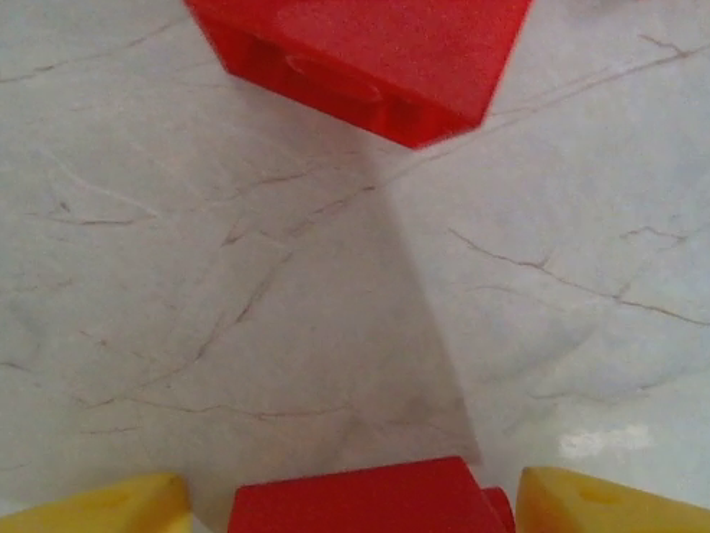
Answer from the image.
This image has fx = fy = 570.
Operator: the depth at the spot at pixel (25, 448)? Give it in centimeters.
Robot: 8.8 cm
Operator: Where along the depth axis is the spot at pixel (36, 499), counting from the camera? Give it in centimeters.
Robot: 8.9 cm
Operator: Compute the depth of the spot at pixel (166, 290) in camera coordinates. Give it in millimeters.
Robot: 87 mm
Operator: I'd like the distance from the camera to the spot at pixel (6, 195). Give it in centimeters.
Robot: 8.3 cm
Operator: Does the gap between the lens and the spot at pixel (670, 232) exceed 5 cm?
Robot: Yes
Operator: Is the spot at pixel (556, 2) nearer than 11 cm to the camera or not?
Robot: Yes
